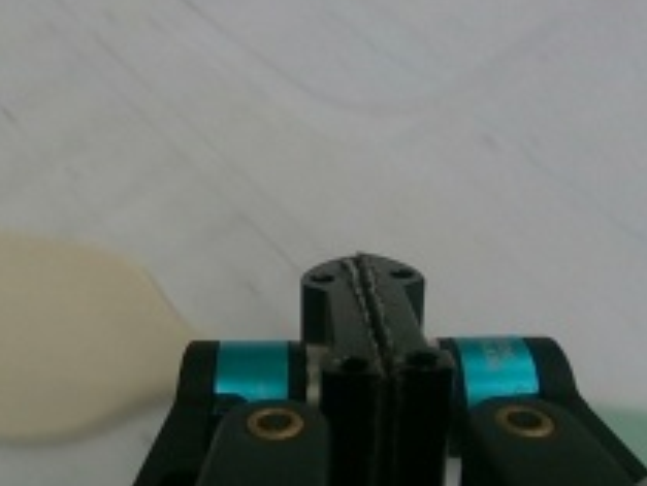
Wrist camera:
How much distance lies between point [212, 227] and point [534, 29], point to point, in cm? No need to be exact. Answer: 10 cm
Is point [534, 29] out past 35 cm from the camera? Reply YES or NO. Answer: NO
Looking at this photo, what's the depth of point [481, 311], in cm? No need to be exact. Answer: 13 cm
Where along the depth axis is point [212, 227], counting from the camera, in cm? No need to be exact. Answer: 14 cm
